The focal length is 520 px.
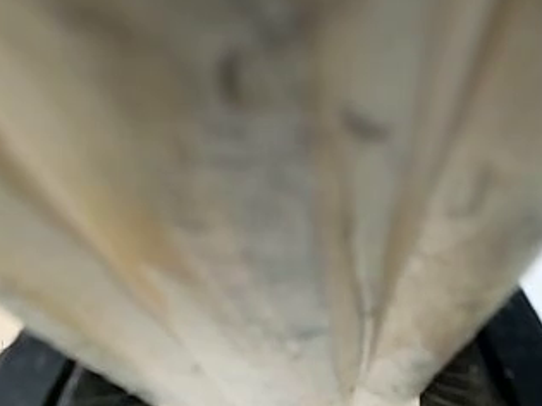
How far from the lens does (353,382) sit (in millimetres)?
68

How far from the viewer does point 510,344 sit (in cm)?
6.1

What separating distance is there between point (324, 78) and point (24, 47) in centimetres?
2.2

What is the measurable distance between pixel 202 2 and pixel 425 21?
0.016 m

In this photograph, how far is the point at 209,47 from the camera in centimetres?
3.8

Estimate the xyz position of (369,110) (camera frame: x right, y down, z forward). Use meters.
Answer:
(0.008, -0.007, 0.041)

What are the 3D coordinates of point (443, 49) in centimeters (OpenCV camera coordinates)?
(1.3, -1.1, 3.8)

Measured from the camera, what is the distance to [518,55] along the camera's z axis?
0.127ft

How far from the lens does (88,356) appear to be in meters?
0.066

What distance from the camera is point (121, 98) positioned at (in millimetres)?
41

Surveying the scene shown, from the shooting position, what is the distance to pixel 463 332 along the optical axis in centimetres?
6.3

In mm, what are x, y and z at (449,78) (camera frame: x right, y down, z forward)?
(14, -10, 40)

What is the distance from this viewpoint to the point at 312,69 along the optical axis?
39 mm

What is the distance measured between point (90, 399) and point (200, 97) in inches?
1.75

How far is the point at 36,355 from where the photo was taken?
0.065 meters
